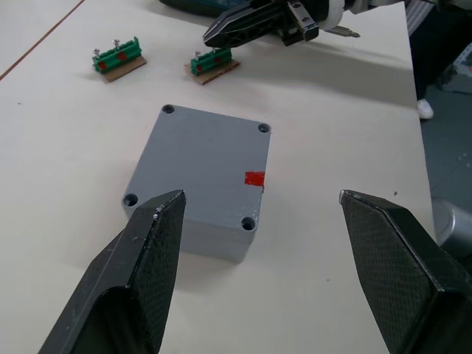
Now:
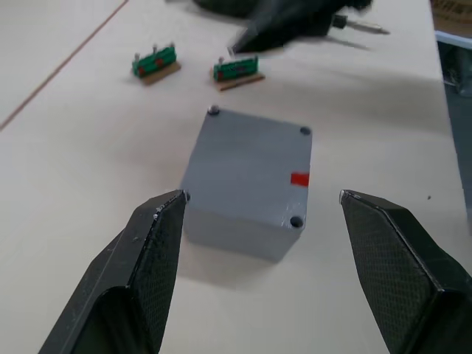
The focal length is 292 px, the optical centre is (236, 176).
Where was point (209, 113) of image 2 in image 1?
[163, 111]
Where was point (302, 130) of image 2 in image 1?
[260, 127]
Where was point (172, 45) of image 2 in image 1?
[135, 40]
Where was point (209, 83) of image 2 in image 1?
[174, 79]
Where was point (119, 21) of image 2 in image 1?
[82, 14]
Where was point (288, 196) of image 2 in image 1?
[241, 197]
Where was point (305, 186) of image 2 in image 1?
[260, 186]
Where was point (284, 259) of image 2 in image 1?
[244, 261]
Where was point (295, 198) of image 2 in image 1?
[248, 198]
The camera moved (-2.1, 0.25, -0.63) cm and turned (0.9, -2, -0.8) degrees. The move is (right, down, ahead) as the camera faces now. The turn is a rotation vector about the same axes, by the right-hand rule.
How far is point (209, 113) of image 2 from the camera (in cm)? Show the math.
Same point in image 1: (163, 111)
Lens distortion: small
Corrected for the turn = (163, 111) rotated by (-0.9, 2, 0.8) degrees = (175, 115)
Shift in x = 175 - 209 = -34 px
Pixels from centre = 175 - 236 = -61 px
Depth = (focal length × move right - pixels from centre × move ahead) / shift = (292 × (-2.1) - (-61) × (-0.63)) / (-34) = (-613.2 - 38.43) / (-34) = -651.63 / (-34) = 19.2 cm
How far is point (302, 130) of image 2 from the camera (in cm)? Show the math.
Same point in image 1: (260, 127)
Lens distortion: small
Corrected for the turn = (260, 127) rotated by (-0.9, 2, 0.8) degrees = (271, 132)
Shift in x = 271 - 302 = -31 px
Pixels from centre = 271 - 236 = 35 px
Depth = (focal length × move right - pixels from centre × move ahead) / shift = (292 × (-2.1) - 35 × (-0.63)) / (-31) = (-613.2 - (-22.05)) / (-31) = -591.15 / (-31) = 19.1 cm
